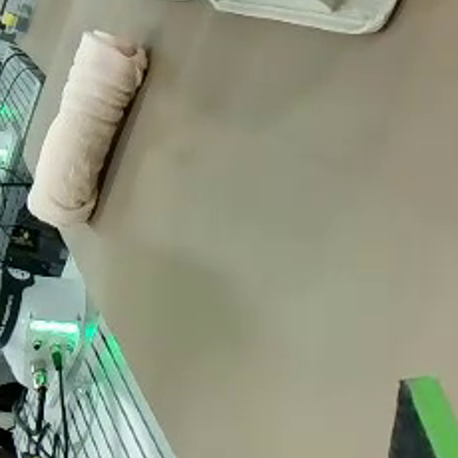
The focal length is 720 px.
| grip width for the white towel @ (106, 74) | 6.9 cm |
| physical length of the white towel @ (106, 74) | 21.4 cm |
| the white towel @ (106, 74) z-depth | 74.3 cm |
